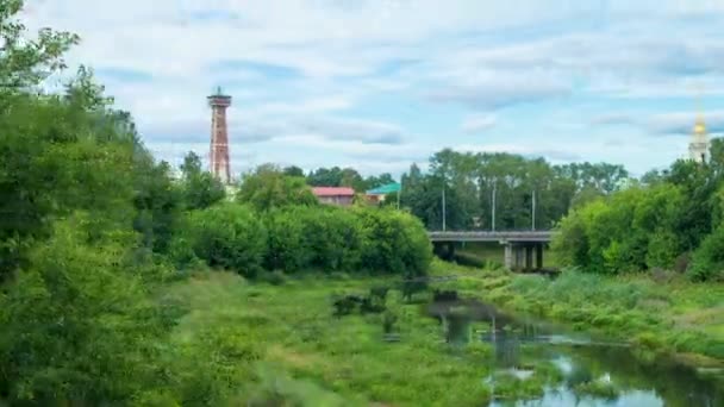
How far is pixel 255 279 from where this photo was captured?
71.2 metres

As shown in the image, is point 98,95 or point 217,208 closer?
point 98,95

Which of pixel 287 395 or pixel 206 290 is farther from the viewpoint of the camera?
pixel 206 290

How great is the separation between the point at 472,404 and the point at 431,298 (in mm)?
38750

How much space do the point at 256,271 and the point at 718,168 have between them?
35643mm

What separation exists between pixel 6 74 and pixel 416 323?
3815 centimetres

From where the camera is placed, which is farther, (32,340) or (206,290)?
(206,290)

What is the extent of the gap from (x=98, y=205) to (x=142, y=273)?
198 inches

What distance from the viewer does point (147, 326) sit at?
17531mm

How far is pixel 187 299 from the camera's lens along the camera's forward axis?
4184 centimetres

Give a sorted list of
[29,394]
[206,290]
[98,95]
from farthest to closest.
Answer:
[206,290], [98,95], [29,394]

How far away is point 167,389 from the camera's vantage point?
17.3 m

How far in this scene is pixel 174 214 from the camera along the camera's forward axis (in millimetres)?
55969

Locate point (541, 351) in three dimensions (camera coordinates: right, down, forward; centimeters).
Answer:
(768, 636, 4234)

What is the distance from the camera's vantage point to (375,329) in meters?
47.0

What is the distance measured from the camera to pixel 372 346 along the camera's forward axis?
3947 centimetres

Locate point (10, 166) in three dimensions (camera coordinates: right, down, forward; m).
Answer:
(-5.05, -0.54, 14.17)

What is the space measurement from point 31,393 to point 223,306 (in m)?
28.4

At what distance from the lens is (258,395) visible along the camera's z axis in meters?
24.5

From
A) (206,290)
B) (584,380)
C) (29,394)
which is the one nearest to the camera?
(29,394)

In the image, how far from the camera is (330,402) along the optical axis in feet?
87.1

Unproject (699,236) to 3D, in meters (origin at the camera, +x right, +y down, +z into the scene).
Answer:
(24.59, 2.39, 71.94)

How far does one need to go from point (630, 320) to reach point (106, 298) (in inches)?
1532
